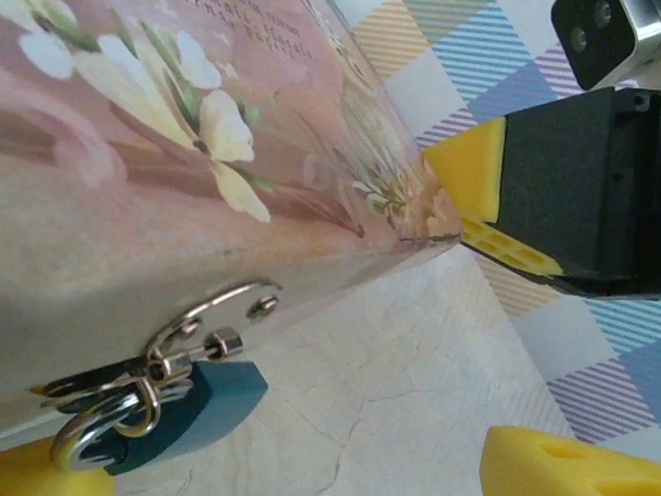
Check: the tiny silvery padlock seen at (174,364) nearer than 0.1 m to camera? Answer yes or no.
Yes.
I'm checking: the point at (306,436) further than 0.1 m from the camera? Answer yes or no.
Yes.
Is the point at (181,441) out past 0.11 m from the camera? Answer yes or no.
No.
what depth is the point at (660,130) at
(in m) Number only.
0.16
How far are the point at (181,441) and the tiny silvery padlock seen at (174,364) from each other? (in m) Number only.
0.02
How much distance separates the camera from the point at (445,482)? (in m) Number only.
0.26
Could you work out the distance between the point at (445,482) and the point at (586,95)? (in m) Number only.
0.20
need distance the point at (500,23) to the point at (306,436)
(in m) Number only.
0.60
